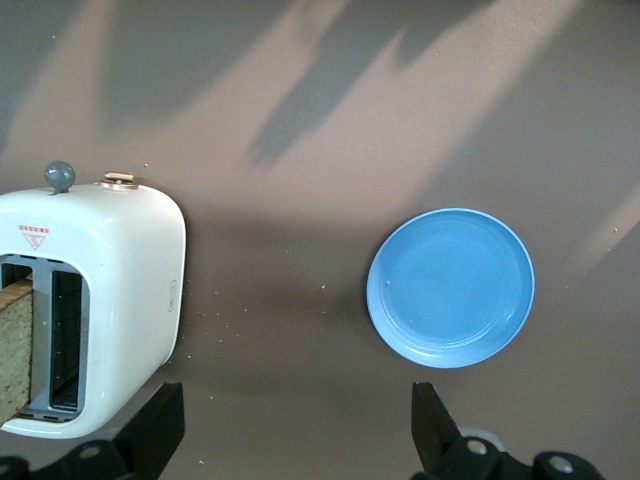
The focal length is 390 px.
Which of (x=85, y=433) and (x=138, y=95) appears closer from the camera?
(x=85, y=433)

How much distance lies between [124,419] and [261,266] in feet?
0.956

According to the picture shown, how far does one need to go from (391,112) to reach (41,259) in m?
0.376

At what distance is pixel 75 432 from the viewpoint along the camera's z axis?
13.44 inches

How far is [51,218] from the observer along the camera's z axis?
0.308 m

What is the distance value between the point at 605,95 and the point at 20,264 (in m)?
0.617

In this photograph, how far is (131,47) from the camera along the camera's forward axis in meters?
0.436

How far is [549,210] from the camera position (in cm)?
46.7

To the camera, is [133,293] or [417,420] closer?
[417,420]

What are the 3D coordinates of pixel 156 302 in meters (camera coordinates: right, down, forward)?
(-0.173, 0.060, 0.401)

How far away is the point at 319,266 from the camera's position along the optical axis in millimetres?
482

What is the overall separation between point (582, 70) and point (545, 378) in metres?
0.381

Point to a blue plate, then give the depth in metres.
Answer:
[450,286], 0.479 metres

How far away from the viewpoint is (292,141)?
17.88 inches

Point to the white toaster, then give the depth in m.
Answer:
[121,271], 0.328 m

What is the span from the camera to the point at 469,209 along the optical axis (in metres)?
0.447

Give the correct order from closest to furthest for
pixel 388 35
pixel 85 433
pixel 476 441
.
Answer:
1. pixel 476 441
2. pixel 85 433
3. pixel 388 35

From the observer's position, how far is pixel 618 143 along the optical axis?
45.1 cm

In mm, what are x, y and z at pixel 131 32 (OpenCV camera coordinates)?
(-217, -239, 434)
